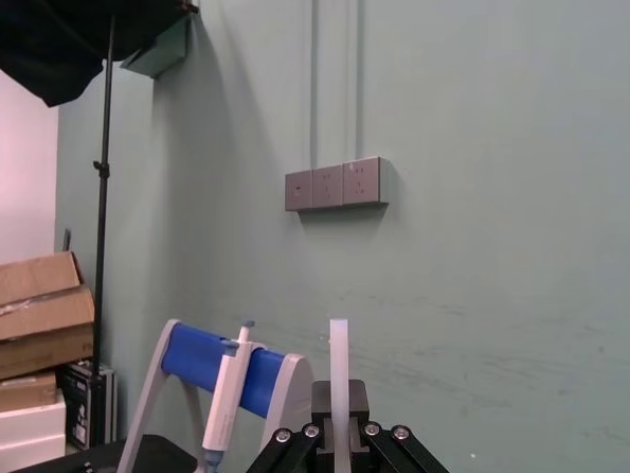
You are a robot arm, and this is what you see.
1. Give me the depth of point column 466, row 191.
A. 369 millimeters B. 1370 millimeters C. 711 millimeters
C
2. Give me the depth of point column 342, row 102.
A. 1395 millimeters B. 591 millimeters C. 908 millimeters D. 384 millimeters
C
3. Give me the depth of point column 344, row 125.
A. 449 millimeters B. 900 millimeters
B
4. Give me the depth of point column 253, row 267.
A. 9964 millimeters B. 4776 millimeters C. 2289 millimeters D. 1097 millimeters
D
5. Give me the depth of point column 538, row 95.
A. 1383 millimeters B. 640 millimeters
B
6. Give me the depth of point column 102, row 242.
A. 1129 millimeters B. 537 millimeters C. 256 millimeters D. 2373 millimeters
A
